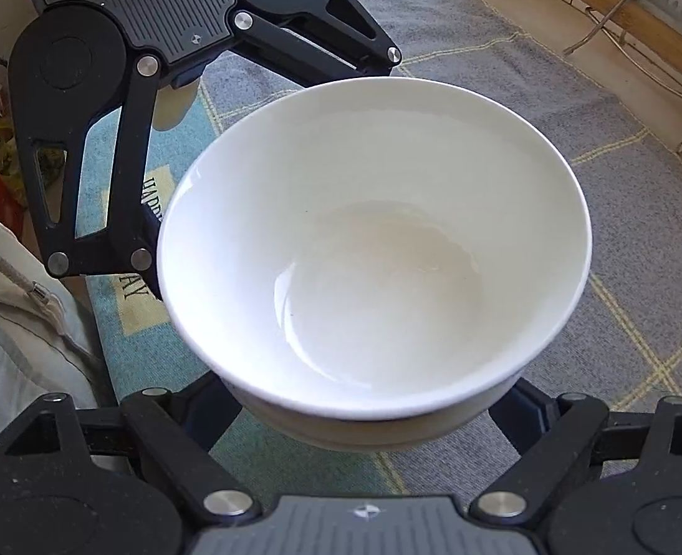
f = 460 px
> Pick the nearer of the spot at pixel (631, 97) and the spot at pixel (134, 422).
spot at pixel (134, 422)
> Pick the nearer of the spot at pixel (374, 382) and the spot at pixel (297, 513).
spot at pixel (297, 513)
> Give me the depth of the spot at pixel (387, 143). Measure in cm. Just the number.
14.1
> please estimate depth for the spot at pixel (421, 135)
Measure in cm. Just the number.
13.7
